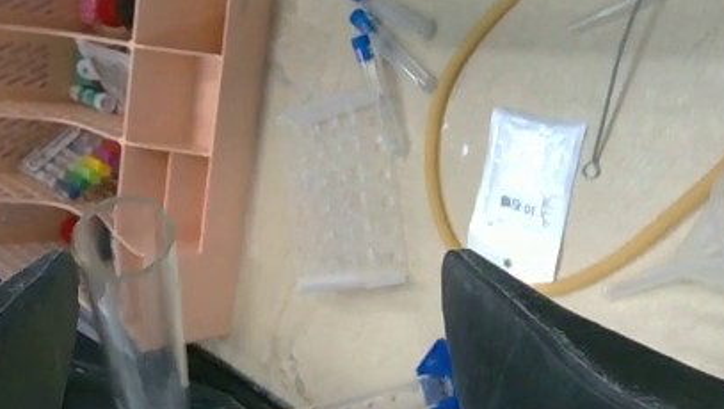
Prompt: distance from camera to point 118,96? Answer in mm. A rough figure will do. Just the number.
Response: 773

Prompt: What's the camera's distance to point 315,198? Answer in mm. A rough figure will do. Just the number.
Response: 589

Prompt: Tell me the distance from the camera to point 248,360. Answer in mm. A rough figure will do. Just the number.
Response: 655

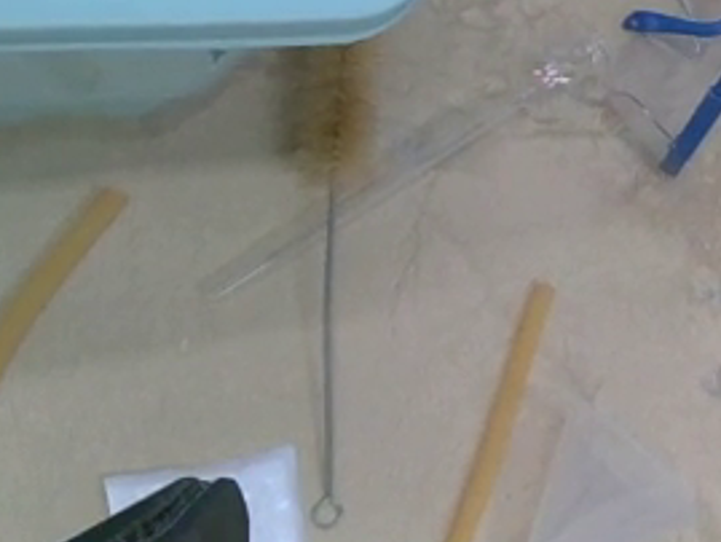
Prompt: distance from camera to point 379,307? Answer in mm. A rough figure will do. Just the number.
Response: 401

Prompt: What's the camera's distance to point 65,433? Answer in mm. A rough figure will do. Just the number.
Response: 353

Prompt: Tell me the distance from the camera to point 513,508. Answer in mm. A rough figure will do. Just the number.
Response: 406

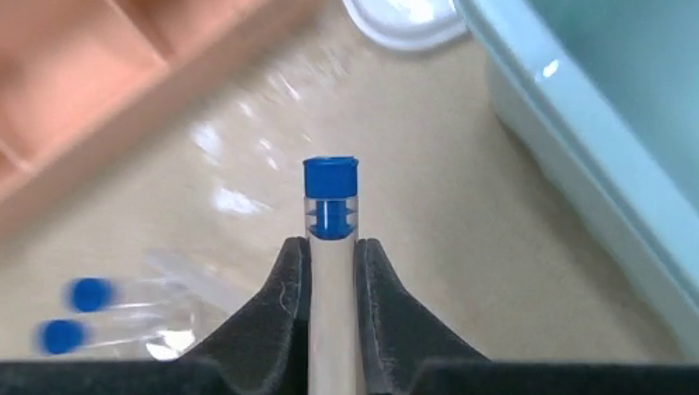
Prompt: distance from camera to point 547,264? Answer in mm. A rough figure will do. Just the number.
Response: 286

Prompt: What's the camera's distance to point 435,66? Answer in mm. A rough figure will do. Just the number.
Response: 301

Prompt: Tell me the distance from the camera to point 56,117. Answer in mm. A rough figure will do. Just the number.
Response: 291

